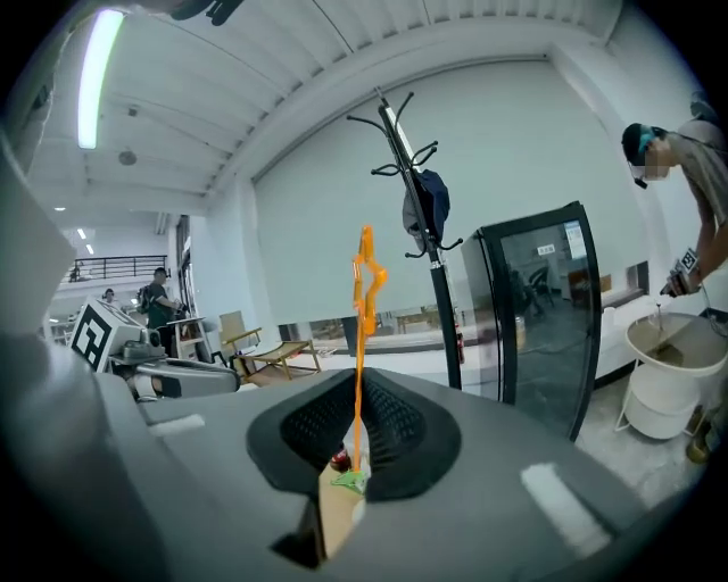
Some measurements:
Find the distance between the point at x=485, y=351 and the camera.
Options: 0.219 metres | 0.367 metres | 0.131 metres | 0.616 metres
0.616 metres
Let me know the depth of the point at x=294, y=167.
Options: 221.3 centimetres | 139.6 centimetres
139.6 centimetres
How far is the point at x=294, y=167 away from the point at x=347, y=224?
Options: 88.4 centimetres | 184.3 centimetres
88.4 centimetres
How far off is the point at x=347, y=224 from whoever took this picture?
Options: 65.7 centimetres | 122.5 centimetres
122.5 centimetres
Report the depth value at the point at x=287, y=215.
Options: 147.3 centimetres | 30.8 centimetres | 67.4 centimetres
147.3 centimetres
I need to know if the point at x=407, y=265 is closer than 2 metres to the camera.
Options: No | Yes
Yes
